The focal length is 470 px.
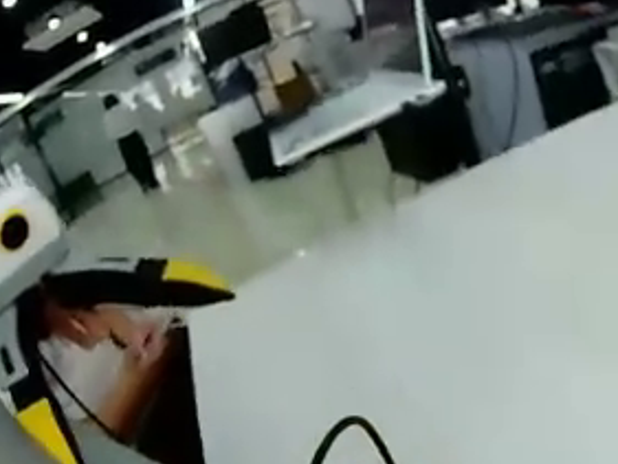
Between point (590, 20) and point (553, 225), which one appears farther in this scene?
point (590, 20)

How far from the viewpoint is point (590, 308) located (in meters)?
0.297

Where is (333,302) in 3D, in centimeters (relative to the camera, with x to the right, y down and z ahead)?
(2.3, 6.9, 45.5)

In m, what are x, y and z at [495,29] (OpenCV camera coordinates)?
(0.870, -1.008, 1.982)

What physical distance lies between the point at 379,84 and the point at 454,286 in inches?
19.77

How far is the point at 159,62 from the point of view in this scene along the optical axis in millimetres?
4581

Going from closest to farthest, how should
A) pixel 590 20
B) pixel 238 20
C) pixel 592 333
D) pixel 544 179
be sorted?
pixel 592 333
pixel 544 179
pixel 590 20
pixel 238 20

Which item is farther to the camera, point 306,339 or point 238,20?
point 238,20

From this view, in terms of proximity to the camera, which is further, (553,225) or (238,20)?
(238,20)

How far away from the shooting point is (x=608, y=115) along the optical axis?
23.99 inches

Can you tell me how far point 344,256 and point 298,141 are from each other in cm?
21.6

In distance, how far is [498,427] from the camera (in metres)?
0.247

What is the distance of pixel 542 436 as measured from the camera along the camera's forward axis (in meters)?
0.227

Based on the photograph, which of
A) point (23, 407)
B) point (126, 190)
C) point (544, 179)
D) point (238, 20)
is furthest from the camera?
point (126, 190)

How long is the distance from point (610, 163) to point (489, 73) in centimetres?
163.3

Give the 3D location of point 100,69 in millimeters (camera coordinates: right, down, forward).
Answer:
(-2332, -1746, 4486)

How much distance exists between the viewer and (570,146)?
560 mm

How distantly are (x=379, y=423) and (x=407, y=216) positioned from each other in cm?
31.0

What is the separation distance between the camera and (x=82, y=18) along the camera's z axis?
3582 mm

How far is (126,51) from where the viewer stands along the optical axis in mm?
4494

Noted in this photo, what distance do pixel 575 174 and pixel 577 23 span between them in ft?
5.613

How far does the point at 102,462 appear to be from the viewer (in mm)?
262

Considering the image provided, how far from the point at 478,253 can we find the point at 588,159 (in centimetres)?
23.6
